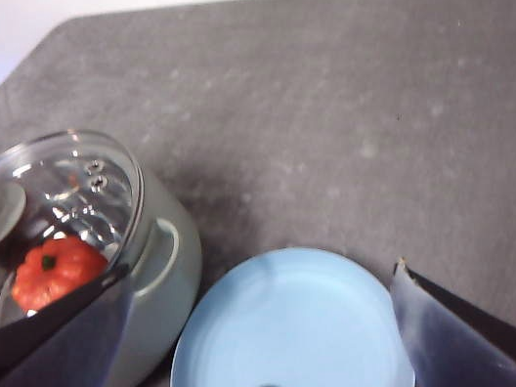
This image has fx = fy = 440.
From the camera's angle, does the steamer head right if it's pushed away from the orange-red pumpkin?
yes
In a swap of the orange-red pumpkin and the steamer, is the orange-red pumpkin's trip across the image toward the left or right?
right
